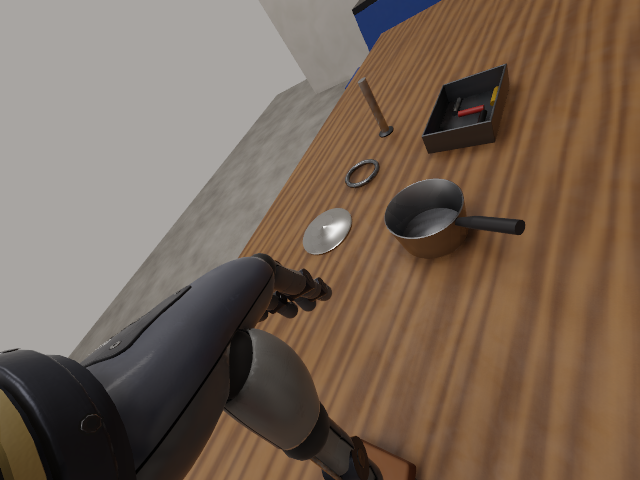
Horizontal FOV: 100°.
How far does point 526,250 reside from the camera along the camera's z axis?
0.447 meters

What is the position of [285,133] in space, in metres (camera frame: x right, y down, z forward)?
(-0.523, -1.615, 4.044)

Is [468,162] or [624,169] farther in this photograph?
[468,162]

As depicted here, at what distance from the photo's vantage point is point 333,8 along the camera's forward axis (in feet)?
10.493

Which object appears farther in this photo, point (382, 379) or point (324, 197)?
point (324, 197)

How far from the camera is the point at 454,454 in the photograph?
1.152ft

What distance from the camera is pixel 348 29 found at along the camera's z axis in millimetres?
3319

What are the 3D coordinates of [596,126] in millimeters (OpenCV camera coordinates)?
(524, -215, 505)

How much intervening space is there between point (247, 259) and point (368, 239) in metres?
0.557

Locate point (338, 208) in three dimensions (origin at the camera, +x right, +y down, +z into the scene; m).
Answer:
(0.055, -0.094, 0.797)

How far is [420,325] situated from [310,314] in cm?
25.5

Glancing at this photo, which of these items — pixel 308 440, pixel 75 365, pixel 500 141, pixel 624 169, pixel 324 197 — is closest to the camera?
pixel 75 365

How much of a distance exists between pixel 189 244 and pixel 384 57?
10.531 feet

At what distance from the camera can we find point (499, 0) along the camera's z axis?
1.010 metres

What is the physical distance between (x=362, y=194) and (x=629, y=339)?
583mm

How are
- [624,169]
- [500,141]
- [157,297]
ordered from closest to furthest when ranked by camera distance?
[624,169] → [500,141] → [157,297]

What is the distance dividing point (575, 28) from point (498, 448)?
98.8 cm

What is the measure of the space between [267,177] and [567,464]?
11.259 feet

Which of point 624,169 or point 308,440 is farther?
point 624,169

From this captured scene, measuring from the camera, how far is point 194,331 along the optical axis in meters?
0.081

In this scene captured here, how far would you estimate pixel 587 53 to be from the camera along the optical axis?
62.1 cm

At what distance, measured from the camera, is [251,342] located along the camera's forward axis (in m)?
0.095

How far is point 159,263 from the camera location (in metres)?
3.803
